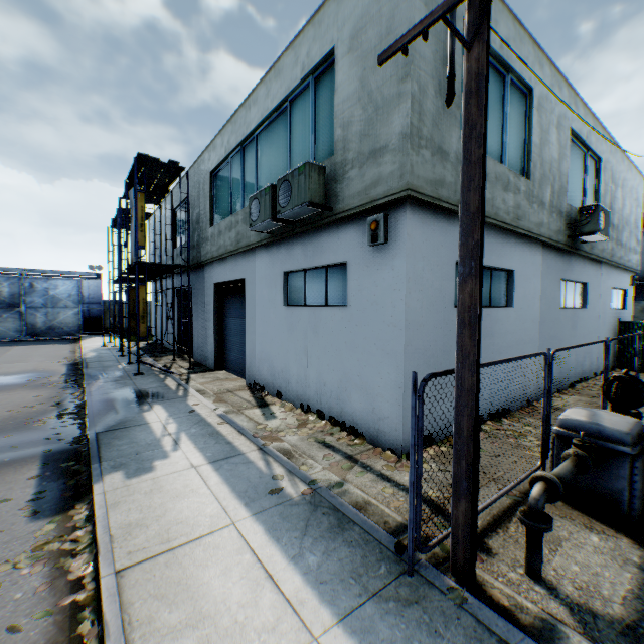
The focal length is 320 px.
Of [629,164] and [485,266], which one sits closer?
[485,266]

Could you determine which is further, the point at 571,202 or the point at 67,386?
the point at 67,386

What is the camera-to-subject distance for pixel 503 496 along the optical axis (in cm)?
499

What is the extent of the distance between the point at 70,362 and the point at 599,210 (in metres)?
24.1

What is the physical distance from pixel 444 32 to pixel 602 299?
13.4m

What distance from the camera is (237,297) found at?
13.1m

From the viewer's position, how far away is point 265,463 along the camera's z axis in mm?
5980

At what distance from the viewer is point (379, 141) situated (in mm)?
6230

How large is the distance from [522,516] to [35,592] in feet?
17.4

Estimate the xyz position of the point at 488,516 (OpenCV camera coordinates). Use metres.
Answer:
(2.33, 2.72, 4.50)

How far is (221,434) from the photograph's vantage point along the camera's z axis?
24.1 ft

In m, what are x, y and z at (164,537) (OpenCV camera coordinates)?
(-1.98, 2.71, 4.04)

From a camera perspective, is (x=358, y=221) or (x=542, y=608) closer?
(x=542, y=608)

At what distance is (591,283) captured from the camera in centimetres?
1297

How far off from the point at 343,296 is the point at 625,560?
5.99 m

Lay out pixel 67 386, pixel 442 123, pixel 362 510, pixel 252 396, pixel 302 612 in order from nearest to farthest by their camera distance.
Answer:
pixel 302 612, pixel 362 510, pixel 442 123, pixel 252 396, pixel 67 386

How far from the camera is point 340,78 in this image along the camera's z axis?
280 inches

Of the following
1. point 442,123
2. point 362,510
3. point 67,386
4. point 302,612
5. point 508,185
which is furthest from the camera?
point 67,386

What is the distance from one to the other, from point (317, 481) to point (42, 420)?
8162 millimetres

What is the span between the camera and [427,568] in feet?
11.8

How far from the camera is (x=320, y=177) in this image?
7168 mm

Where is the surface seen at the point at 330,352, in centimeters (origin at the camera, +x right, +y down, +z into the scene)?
(21, 75, 785)

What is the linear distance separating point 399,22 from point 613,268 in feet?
50.6
